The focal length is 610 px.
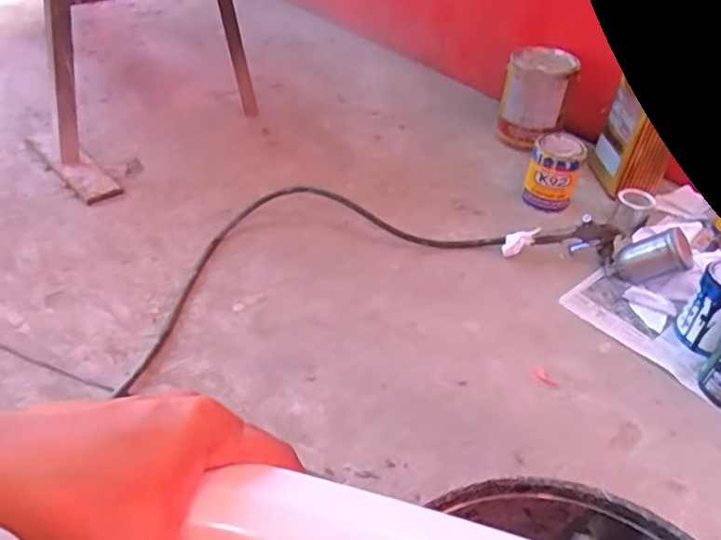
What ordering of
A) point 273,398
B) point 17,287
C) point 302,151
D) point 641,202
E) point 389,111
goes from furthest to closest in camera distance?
point 389,111 → point 302,151 → point 641,202 → point 17,287 → point 273,398

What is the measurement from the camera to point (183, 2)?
2.02m

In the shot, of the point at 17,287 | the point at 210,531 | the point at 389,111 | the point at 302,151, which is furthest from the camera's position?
the point at 389,111

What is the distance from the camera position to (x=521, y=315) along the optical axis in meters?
1.06

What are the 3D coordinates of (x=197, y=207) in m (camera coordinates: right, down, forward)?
(-0.335, -0.129, 1.251)

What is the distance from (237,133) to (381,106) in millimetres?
383

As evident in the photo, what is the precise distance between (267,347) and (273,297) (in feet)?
0.36

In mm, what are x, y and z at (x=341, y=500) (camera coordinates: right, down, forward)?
(-8, 99, 261)

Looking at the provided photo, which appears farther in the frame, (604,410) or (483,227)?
(483,227)

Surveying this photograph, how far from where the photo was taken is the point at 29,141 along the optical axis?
1.29 meters

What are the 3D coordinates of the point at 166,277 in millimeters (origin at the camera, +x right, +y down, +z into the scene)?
(-339, 14, 1065)

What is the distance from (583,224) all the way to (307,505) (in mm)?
986

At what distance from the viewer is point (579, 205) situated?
136.5 cm

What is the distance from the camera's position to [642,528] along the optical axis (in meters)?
0.45

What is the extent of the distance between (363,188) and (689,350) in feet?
2.32

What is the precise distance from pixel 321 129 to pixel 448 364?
75.3cm

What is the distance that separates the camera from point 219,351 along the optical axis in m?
0.96

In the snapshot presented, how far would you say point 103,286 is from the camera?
1026 mm

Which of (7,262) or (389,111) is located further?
(389,111)

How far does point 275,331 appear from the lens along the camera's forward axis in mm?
988

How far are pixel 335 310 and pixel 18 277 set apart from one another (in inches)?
21.17

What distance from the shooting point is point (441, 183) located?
4.475ft

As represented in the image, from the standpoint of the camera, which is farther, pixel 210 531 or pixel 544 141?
pixel 544 141
